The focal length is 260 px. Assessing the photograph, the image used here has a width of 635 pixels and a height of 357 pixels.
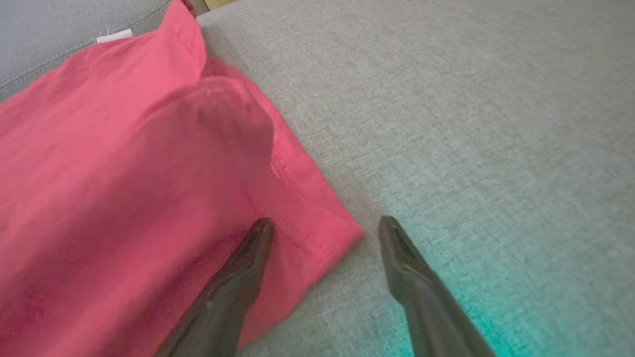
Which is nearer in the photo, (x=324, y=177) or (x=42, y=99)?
(x=324, y=177)

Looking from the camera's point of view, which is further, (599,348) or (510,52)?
(510,52)

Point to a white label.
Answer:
(111, 37)

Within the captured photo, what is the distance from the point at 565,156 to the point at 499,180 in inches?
1.28

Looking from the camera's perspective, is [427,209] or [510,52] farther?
[510,52]

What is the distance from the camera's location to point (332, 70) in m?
0.154

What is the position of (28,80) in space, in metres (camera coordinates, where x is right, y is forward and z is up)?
(-0.381, 0.346, 0.130)

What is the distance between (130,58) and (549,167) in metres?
0.254

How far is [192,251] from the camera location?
0.086m

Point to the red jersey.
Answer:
[111, 150]

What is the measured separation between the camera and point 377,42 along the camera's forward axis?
0.165 m

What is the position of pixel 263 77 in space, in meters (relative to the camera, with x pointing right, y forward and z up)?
(-0.031, 0.159, 0.058)

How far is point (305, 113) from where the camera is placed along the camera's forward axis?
0.451 feet

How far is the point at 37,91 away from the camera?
0.594 feet

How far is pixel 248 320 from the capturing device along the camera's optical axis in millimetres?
86

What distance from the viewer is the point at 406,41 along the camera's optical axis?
16.2 cm

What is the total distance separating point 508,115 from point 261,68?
133mm

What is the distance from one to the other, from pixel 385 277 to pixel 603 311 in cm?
7.0

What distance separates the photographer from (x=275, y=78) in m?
0.157
